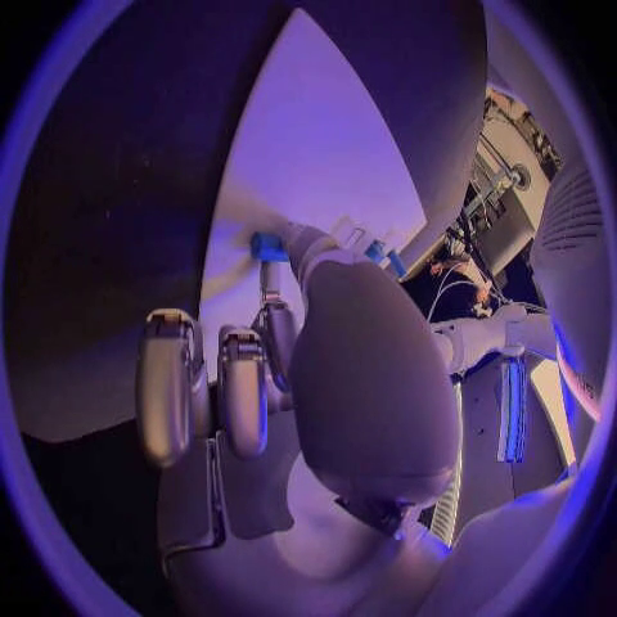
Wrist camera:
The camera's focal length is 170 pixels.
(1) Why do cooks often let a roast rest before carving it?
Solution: Resting lets the juices settle back into the meat so fewer run out when it is cut.
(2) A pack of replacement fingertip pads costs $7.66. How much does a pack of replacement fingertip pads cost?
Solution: A pack of replacement fingertip pads costs $7.66.
(3) What is the distance between the camera and point column 196, row 210 in cm? Leave out the unit.
Solution: 7.3
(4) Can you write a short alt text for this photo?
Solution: A wrist camera view of a metallic robot hand reaching toward small blue pieces on a pale surface.
(5) Out of point column 235, row 253 and point column 413, row 225, which one is the farther away?
Solution: point column 413, row 225
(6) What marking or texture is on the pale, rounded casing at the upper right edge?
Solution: Rows of narrow slots
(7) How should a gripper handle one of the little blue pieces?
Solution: Pinch it gently between the fingertips and lift it slowly so it doesn't slip or roll away.
